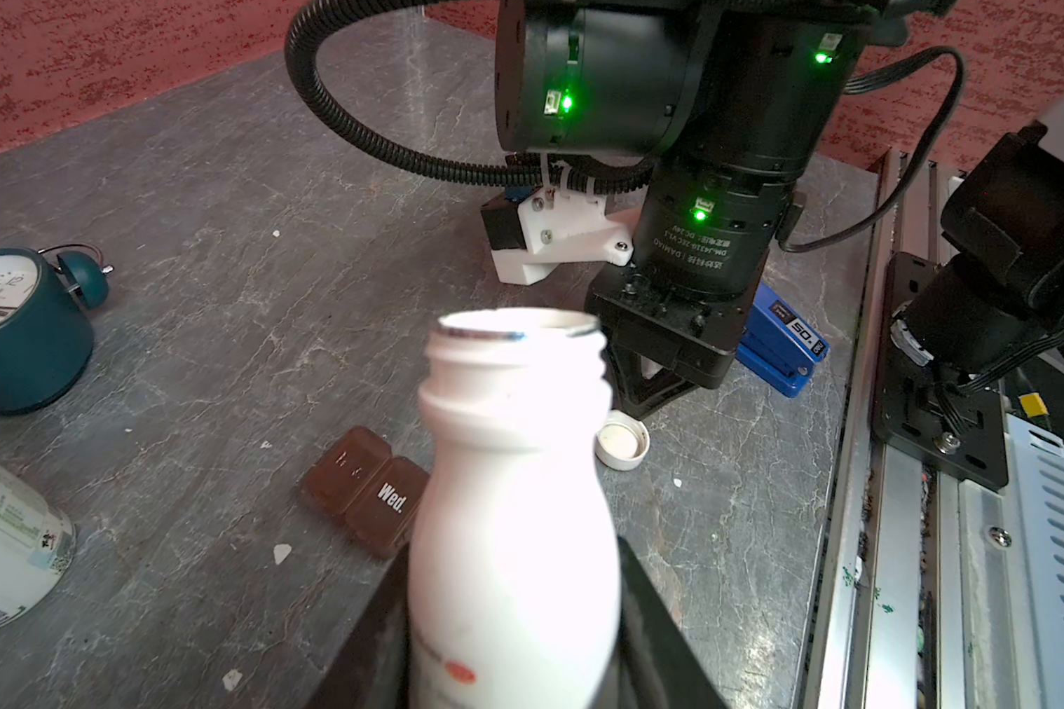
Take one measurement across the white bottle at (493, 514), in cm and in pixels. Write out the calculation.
Physical size ~ 2.9 cm
Endpoints: (417, 514), (609, 514)
Apparent size = 609 - 417 = 192 px
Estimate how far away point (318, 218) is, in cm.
40.9
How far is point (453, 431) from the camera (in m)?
0.064
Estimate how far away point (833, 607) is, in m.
0.239
